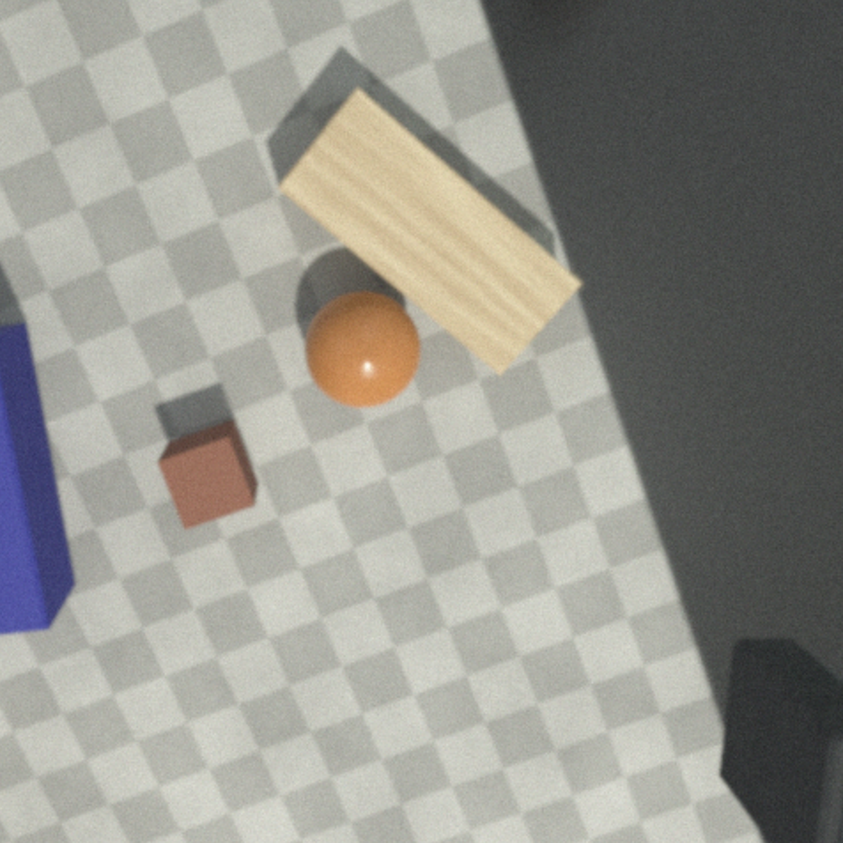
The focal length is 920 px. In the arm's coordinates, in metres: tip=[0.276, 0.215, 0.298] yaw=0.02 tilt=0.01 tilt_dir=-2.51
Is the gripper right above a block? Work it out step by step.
Block: at (209, 475)
Spot straight below the gripper: (298, 349)
Gap right in the image ~ -0.033 m
Gap up in the image ~ -0.042 m
Image right, in the arm's axes = (cos(yaw), sin(yaw)) = (cos(0.02), sin(0.02)) = (1.000, 0.020)
Image up, in the arm's axes = (-sin(yaw), cos(yaw)) = (-0.020, 1.000)
Move = gap right * image right + gap up * image up = -0.033 * (1.000, 0.020) + (-0.042) * (-0.020, 1.000) = (-0.032, -0.043) m
New position = tip + move = (0.276, 0.215) + (-0.032, -0.043) = (0.244, 0.172) m
Distance to move = sqrt((-0.032)**2 + (-0.043)**2) = 0.054 m
Lined up (within 0.02 m)? 0.054 >= 0.02, so no
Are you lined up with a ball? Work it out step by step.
Ball: at (362, 349)
Spot straight below the gripper: (298, 349)
Gap right in the image ~ 0.022 m
Gap up in the image ~ 0.008 m
Image right, in the arm's axes = (cos(yaw), sin(yaw)) = (cos(0.02), sin(0.02)) = (1.000, 0.020)
Image up, in the arm's axes = (-sin(yaw), cos(yaw)) = (-0.020, 1.000)
Move = gap right * image right + gap up * image up = 0.022 * (1.000, 0.020) + 0.008 * (-0.020, 1.000) = (0.022, 0.008) m
New position = tip + move = (0.276, 0.215) + (0.022, 0.008) = (0.298, 0.223) m
Distance to move = sqrt(0.022**2 + 0.008**2) = 0.023 m
Lined up (within 0.02 m)? 0.023 >= 0.02, so no
